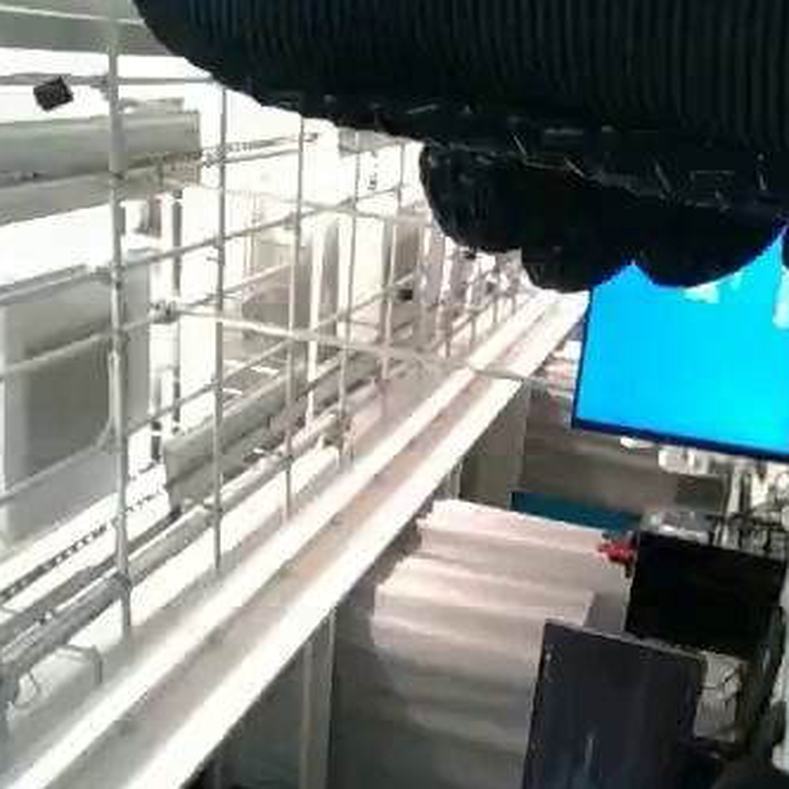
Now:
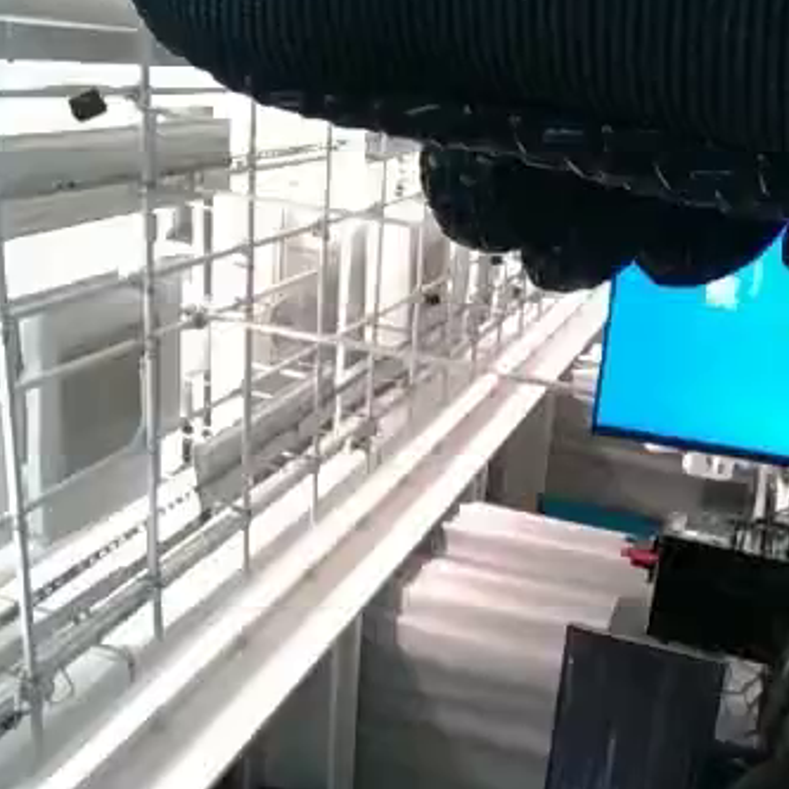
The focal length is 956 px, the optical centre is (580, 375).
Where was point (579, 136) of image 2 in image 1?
on the gripper
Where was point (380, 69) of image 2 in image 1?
on the gripper
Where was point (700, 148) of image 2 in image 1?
on the gripper
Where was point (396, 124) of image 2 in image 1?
on the gripper
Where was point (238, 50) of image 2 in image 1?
on the gripper
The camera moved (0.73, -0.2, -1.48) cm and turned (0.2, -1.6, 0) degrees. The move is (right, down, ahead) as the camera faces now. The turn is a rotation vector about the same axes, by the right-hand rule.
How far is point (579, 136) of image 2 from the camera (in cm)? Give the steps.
Same point in image 1: it moves with the camera, so can't triangulate
Depth ≈ 7.2 cm
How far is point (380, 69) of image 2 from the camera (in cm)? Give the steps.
Same point in image 1: it moves with the camera, so can't triangulate
Depth ≈ 7.4 cm
